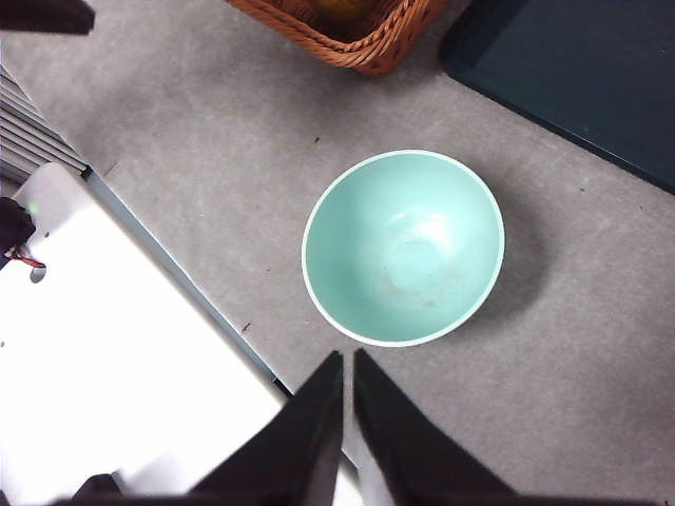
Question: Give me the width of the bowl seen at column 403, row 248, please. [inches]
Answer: Close to 5 inches.

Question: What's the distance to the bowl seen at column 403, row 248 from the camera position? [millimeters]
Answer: 332 millimeters or so.

